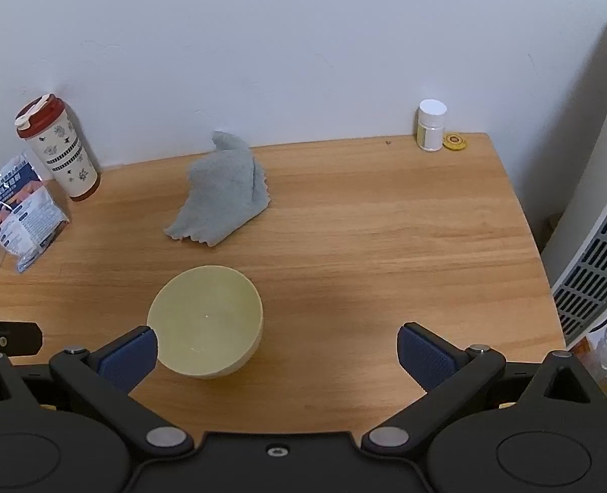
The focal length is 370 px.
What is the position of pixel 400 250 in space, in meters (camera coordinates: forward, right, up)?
(0.428, 0.111, -0.004)

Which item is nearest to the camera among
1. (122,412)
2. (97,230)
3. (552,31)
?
(122,412)

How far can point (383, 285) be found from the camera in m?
0.406

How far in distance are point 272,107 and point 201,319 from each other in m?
0.305

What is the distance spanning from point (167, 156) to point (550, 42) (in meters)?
0.600

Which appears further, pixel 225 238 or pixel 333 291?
pixel 225 238

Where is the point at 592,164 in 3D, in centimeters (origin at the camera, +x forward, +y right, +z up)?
(44.0, 43.4, 11.9)

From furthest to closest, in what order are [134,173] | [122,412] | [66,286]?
[134,173] > [66,286] > [122,412]

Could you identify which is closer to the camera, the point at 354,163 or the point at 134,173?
the point at 354,163

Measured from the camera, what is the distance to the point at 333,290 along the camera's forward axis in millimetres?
410

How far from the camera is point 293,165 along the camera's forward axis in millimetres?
528

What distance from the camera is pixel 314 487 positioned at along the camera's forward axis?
48 millimetres

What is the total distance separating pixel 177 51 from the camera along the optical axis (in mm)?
428

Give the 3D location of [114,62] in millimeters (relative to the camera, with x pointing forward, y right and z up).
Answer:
(432, -254, 253)

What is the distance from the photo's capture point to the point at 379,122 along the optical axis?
20.48 inches

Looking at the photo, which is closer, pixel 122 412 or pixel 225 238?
pixel 122 412

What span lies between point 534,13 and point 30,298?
796 mm

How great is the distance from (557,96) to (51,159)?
2.494 feet

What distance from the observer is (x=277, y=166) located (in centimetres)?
53.1

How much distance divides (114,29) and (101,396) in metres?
0.493

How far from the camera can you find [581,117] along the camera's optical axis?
46.3cm

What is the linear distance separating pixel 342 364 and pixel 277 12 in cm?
39.7

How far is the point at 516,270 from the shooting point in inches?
15.37
